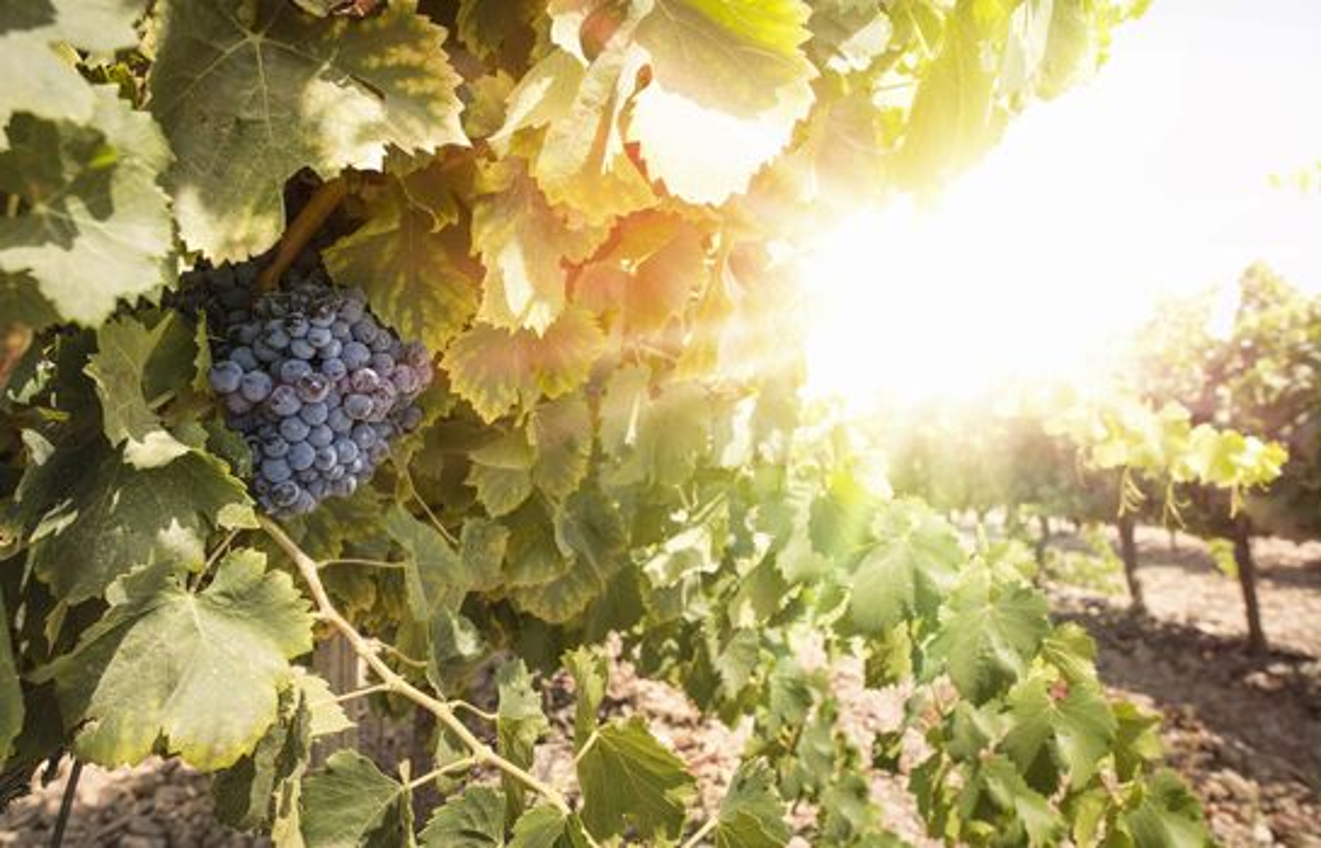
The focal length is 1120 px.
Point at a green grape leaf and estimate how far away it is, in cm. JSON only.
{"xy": [185, 665], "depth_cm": 55.0}
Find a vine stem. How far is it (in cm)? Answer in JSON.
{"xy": [401, 682], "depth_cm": 62.6}
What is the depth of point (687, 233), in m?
0.734
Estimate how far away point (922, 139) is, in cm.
67.6
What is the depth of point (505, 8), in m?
0.651
